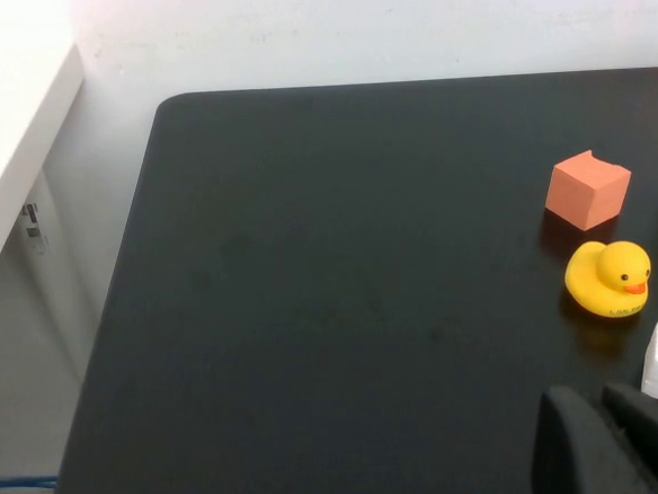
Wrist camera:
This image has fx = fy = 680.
Query: Measure how far pixel (596, 156) and pixel (141, 38) are from each other. [m] Use a full sentence.
Result: Measured point to point, pixel (596, 156) and pixel (141, 38) are 0.430 meters apart.
Query: What's the range from the camera to pixel (140, 341), in m? Use a full sentence.
Result: The camera depth at pixel (140, 341) is 0.420 meters.
Query: 1 meter — is pixel (141, 38) closer than that to the camera? Reply YES or NO.
Result: YES.
Query: I want to know how far pixel (219, 218) is from the camera. [m] Use a full sentence.
Result: The distance from the camera to pixel (219, 218) is 0.520 meters.
